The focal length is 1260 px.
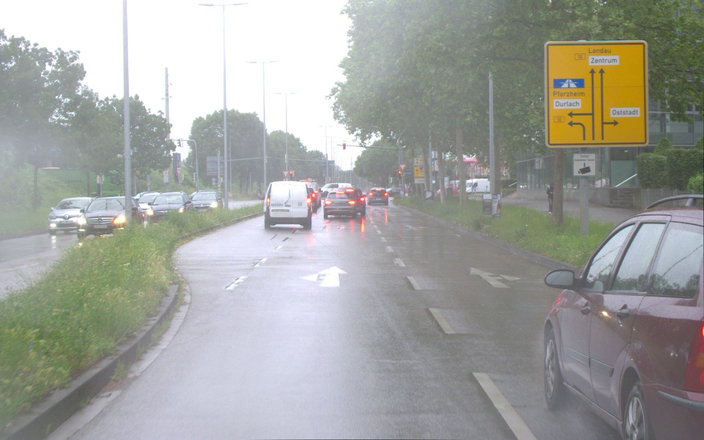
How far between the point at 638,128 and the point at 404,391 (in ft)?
76.7

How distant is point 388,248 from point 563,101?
5823 mm

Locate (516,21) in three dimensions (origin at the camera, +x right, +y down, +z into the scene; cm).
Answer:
(464, -537, 3493)

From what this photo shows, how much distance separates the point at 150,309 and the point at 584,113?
20.2 m

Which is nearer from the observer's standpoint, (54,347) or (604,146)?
(54,347)

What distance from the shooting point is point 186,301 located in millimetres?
16282

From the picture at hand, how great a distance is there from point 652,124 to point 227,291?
54.0 ft

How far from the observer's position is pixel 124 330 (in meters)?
11.4

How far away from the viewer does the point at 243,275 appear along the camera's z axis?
2223cm

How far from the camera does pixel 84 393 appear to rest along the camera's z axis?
28.9 ft

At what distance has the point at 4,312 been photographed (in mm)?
12660

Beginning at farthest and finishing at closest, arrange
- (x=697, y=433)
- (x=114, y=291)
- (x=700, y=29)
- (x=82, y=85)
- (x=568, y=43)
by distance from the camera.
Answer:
(x=82, y=85), (x=700, y=29), (x=568, y=43), (x=114, y=291), (x=697, y=433)

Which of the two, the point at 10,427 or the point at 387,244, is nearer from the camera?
the point at 10,427

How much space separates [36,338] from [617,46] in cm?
2513

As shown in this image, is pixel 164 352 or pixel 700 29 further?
pixel 700 29

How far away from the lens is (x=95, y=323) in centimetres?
984

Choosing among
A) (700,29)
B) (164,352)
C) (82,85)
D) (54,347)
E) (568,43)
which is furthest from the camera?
(82,85)

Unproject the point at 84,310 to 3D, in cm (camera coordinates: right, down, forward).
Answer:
(-203, 72, 961)

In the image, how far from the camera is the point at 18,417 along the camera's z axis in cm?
714

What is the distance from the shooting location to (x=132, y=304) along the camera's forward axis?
11578 millimetres

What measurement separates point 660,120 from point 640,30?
486 cm

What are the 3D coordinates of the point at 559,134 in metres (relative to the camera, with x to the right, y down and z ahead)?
(5.32, -2.06, 31.87)

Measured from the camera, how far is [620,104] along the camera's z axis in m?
31.8
